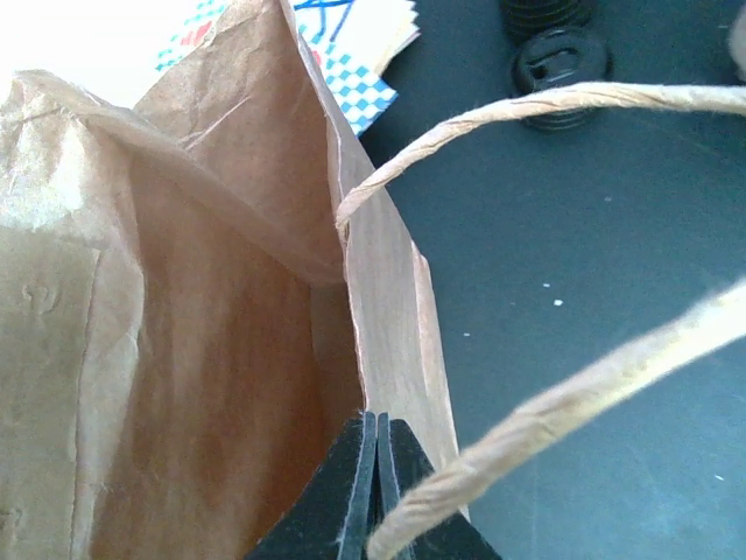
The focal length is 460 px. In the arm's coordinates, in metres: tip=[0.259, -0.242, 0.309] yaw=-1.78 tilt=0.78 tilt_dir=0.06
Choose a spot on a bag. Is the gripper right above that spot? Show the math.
Bag: pixel (304, 337)
Going straight down, the gripper lands at: (474, 429)
Error right in the picture: about -0.116 m
Error up in the picture: about 0.066 m
Picture right, in the arm's axes = (cos(yaw), sin(yaw)) = (cos(-1.78), sin(-1.78)) = (-0.208, -0.978)
Picture up, in the arm's axes = (-sin(yaw), cos(yaw)) = (0.978, -0.208)
Move = error right * picture right + error up * picture up = -0.116 * (-0.208, -0.978) + 0.066 * (0.978, -0.208) = (0.089, 0.100) m
New position = tip + move = (0.259, -0.242) + (0.089, 0.100) = (0.348, -0.142) m
Distance to move = sqrt(0.089^2 + 0.100^2) = 0.134 m
Lined up (within 0.02 m)? 0.134 >= 0.02, so no
